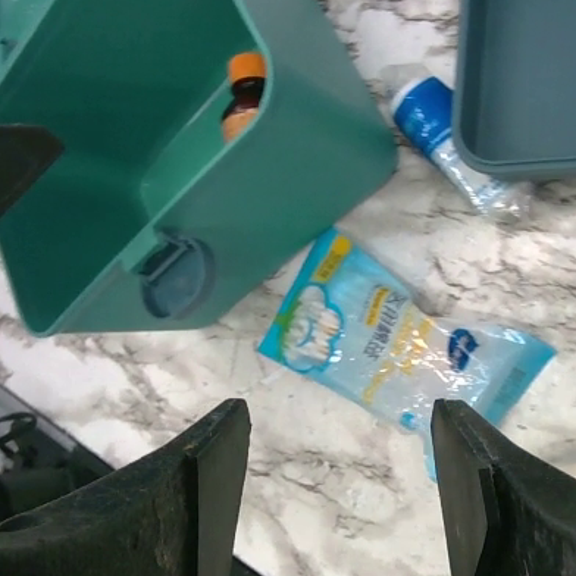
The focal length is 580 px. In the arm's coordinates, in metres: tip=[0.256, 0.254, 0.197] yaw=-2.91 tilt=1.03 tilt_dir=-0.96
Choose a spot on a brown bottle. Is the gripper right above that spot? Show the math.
Brown bottle: at (244, 68)
Going straight down, the gripper lands at: (531, 384)
Error right in the image ≈ -0.158 m
Error up in the image ≈ 0.193 m
Image right, in the arm's axes = (cos(yaw), sin(yaw)) = (cos(-2.91), sin(-2.91)) = (-0.973, -0.230)
Image up, in the arm's axes = (-sin(yaw), cos(yaw)) = (0.230, -0.973)
Move = error right × image right + error up × image up = -0.158 × (-0.973, -0.230) + 0.193 × (0.230, -0.973) = (0.198, -0.151) m
Goal = tip + move = (0.256, 0.254) + (0.198, -0.151) = (0.454, 0.103) m
Distance to move = √(0.198² + (-0.151)²) = 0.249 m
Lined up (within 0.02 m)? 0.249 ≥ 0.02, so no
